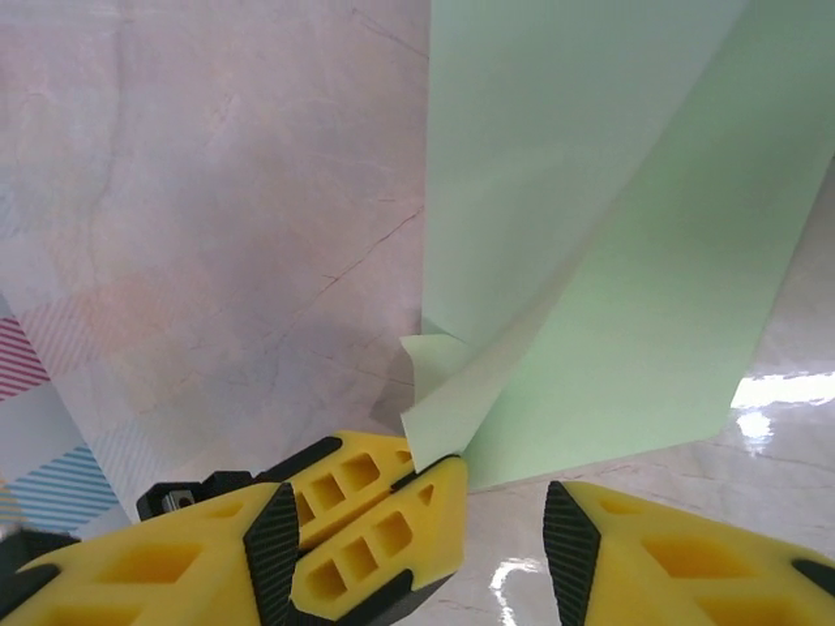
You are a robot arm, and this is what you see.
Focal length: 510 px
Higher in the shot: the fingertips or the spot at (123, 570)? the fingertips
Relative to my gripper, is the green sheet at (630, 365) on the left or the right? right
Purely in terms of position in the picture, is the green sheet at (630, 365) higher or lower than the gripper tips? higher
